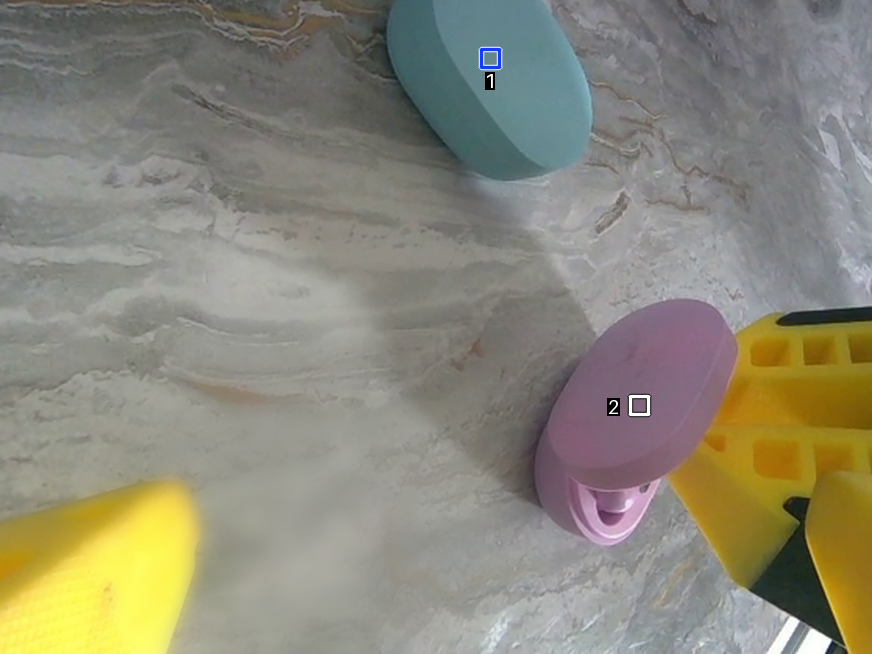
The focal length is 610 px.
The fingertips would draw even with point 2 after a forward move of 49 mm.
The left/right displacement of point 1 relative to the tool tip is 2 mm left.
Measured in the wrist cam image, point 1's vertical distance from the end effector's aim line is 57 mm up.
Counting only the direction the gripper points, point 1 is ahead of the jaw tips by 80 mm.
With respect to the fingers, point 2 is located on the right.
